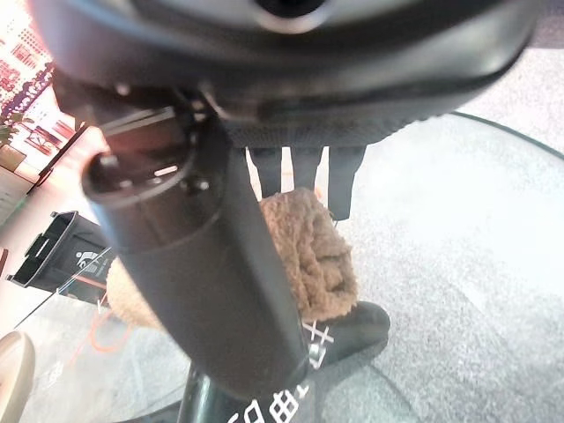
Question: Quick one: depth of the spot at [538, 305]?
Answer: Approx. 38.8 centimeters.

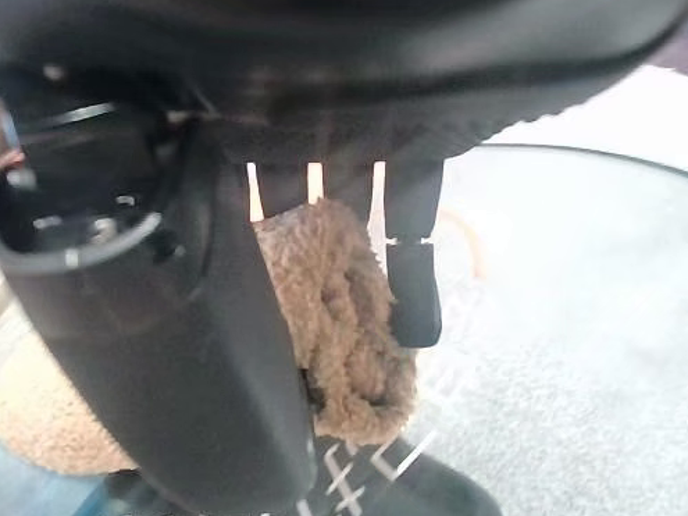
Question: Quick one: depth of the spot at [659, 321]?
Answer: Approx. 54.6 centimeters.

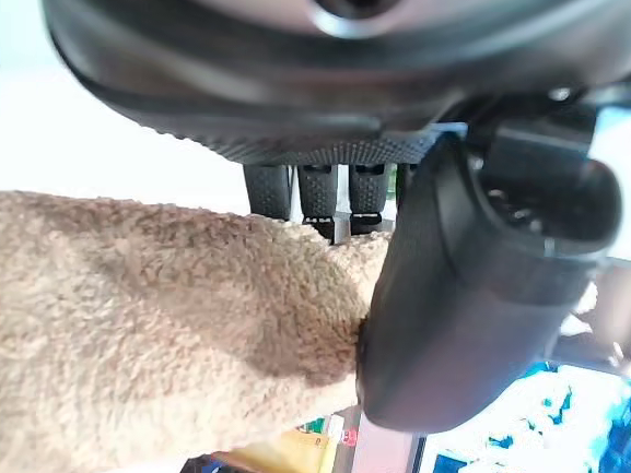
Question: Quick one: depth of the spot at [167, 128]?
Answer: Approx. 6.5 centimeters.

